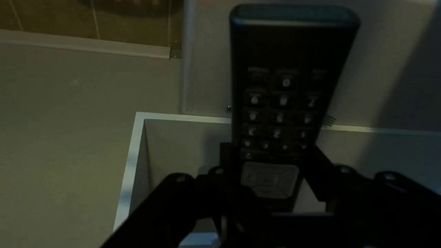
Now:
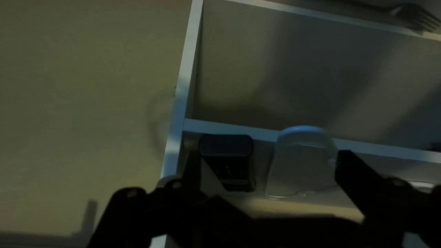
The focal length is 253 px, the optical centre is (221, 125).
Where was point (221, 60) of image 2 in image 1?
[169, 163]
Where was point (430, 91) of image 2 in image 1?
[354, 167]
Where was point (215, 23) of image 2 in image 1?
[158, 136]
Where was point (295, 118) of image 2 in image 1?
hidden
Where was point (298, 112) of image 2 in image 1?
hidden
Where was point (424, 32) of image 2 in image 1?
[328, 125]
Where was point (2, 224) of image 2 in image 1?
out of view
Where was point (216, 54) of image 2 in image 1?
[163, 160]
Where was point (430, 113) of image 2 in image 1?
hidden
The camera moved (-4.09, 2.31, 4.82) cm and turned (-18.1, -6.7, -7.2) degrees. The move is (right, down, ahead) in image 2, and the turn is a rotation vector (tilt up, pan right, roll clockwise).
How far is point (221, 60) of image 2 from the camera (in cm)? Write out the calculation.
Match in image 1: (169, 163)
Lens distortion: small
Corrected for the turn = (169, 163) rotated by (18.1, 6.7, 7.2) degrees = (200, 78)
Parallax in x = 200 - 221 = -21 px
Pixels from centre = 200 - 221 = -21 px
Depth = (focal length * move right - pixels from centre * move ahead) / parallax = (253 * (-4.09) - (-21) * 4.82) / (-21) = (-1034.77 - (-101.22)) / (-21) = -933.55 / (-21) = 44.5 cm
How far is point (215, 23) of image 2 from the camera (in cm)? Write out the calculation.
Match in image 1: (158, 136)
Lens distortion: small
Corrected for the turn = (158, 136) rotated by (18.1, 6.7, 7.2) degrees = (191, 49)
Parallax in y = 49 - 23 = 26 px
Pixels from centre = 49 - 125 = -76 px
Depth = (focal length * move down - pixels from centre * move ahead) / parallax = (253 * 2.31 - (-76) * 4.82) / 26 = (584.43 - (-366.32)) / 26 = 950.75 / 26 = 36.6 cm
